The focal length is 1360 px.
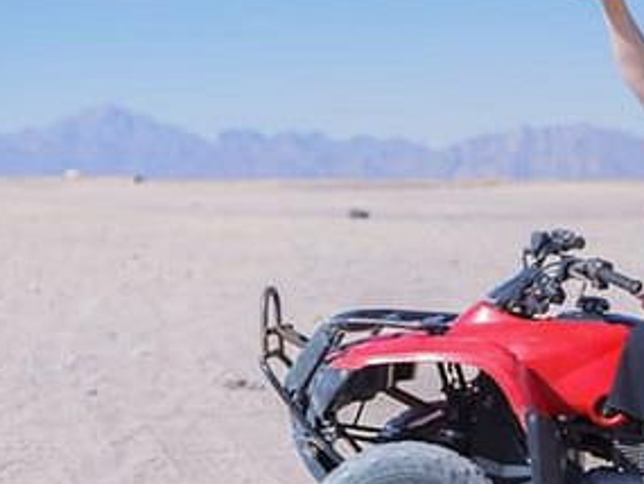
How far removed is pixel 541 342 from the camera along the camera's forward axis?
5058 millimetres

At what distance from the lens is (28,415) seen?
9.73m

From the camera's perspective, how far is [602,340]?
505 cm

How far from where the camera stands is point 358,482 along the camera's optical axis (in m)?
5.08

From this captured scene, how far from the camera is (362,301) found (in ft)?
52.2

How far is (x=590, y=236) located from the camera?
28.6 meters

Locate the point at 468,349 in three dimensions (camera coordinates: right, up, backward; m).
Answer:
(0.55, -0.40, -5.04)

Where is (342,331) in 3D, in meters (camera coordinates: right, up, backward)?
(0.08, -0.36, -5.42)

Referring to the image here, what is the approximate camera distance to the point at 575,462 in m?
5.27

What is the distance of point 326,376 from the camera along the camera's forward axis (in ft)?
17.6

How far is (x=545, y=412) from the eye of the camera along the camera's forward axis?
5030mm

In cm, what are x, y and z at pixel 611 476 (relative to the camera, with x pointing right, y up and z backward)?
(113, -92, -525)
